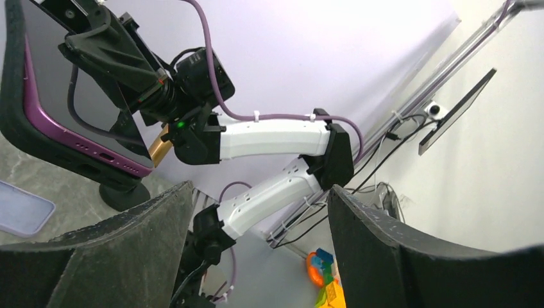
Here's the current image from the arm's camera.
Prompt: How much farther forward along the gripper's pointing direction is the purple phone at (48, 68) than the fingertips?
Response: roughly 5.1 cm

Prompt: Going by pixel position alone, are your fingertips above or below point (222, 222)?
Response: above

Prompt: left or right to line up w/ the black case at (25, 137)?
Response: left

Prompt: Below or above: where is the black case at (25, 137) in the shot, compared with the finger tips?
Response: above

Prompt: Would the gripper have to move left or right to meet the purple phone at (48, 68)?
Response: left

